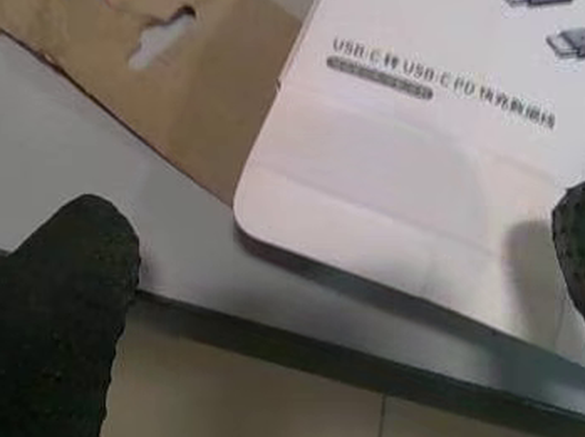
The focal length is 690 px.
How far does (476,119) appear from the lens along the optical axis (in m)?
0.132

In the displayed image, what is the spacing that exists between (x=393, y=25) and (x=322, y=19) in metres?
0.015

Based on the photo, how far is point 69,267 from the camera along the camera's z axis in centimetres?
8.0

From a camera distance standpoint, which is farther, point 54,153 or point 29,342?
point 54,153

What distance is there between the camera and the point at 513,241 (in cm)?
12.4

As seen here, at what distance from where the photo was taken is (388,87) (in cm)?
13.1

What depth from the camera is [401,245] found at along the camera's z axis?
0.119 meters

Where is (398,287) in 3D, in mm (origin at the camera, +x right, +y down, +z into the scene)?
(18, 12, 117)

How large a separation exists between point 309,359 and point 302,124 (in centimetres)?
4.7

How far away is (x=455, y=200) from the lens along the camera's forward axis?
0.410 ft

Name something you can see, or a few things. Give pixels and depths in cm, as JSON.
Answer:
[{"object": "white card", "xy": [505, 113], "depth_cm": 13.5}]

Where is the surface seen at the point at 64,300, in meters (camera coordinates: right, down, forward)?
(-0.025, 0.009, 0.075)

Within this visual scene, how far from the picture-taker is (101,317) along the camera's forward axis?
0.280ft

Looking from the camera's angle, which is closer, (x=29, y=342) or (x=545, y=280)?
(x=29, y=342)

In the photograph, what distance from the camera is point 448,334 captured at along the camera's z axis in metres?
0.134

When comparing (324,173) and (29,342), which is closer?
(29,342)

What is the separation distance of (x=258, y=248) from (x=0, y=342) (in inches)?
2.77
